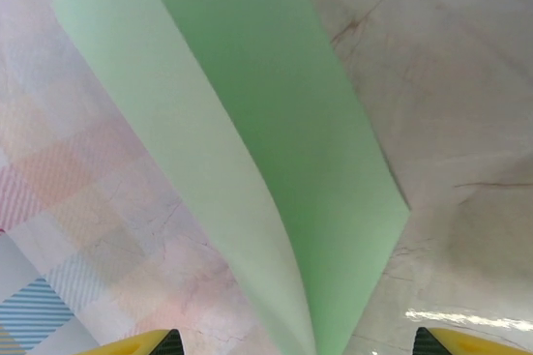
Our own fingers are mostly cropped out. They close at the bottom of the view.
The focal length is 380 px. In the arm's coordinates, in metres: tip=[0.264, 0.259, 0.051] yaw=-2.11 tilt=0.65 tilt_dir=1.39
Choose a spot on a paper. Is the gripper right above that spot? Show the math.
Paper: pixel (253, 34)
Where the gripper would land: (364, 260)
Gap right in the picture ≈ -0.033 m
Gap up in the picture ≈ 0.062 m
Picture right, in the arm's axes = (cos(yaw), sin(yaw)) = (cos(-2.11), sin(-2.11)) = (-0.513, -0.858)
Picture up, in the arm's axes = (-sin(yaw), cos(yaw)) = (0.858, -0.513)
Move = gap right · picture right + gap up · picture up = -0.033 · (-0.513, -0.858) + 0.062 · (0.858, -0.513) = (0.070, -0.003) m
New position = tip + move = (0.264, 0.259) + (0.070, -0.003) = (0.334, 0.256) m
Distance to move = √(0.070² + (-0.003)²) = 0.070 m
Lined up (within 0.02 m)? 0.070 ≥ 0.02, so no
